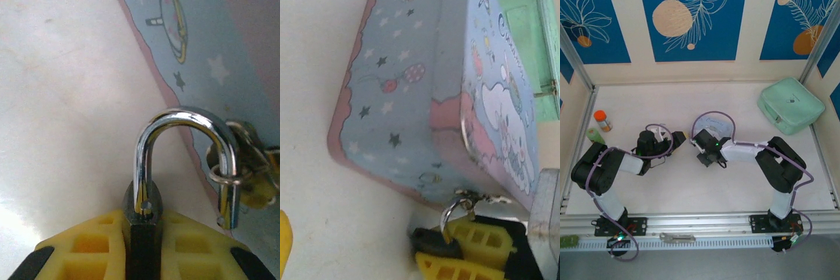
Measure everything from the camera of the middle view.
1. the depth at the pale blue tin located at (411, 77)?
1. 14.1 centimeters
2. 7.0 centimeters
3. 3.5 centimeters
4. 28.3 centimeters
1. 14.1 centimeters
2. What left-right shift would put the TCP in line with the pale blue tin located at (411, 77)?
1.3 centimeters to the left
